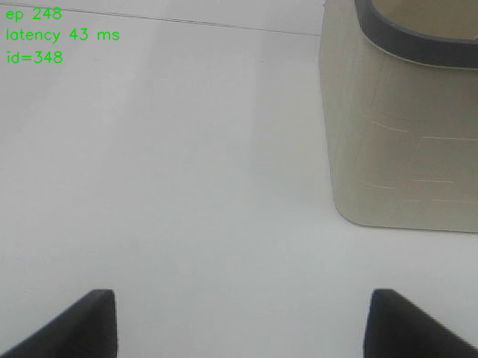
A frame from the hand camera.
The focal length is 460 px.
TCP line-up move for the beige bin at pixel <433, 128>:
Right 14.7 cm / up 0.3 cm.
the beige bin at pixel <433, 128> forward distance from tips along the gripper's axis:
23.4 cm.
